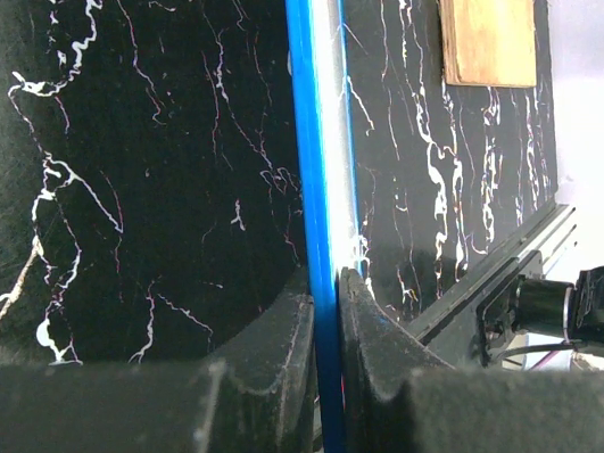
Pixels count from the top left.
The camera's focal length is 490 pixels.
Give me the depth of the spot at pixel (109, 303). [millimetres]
Roughly 205 millimetres from the viewpoint.
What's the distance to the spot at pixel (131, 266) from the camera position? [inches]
Roughly 8.4 inches from the viewpoint.
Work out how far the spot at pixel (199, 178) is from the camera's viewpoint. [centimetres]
It's 23.6 centimetres away.
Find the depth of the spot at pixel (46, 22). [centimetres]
18.3 centimetres from the camera.
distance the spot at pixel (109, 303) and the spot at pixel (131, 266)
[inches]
I get 0.7 inches.
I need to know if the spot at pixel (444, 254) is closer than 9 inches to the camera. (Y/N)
N
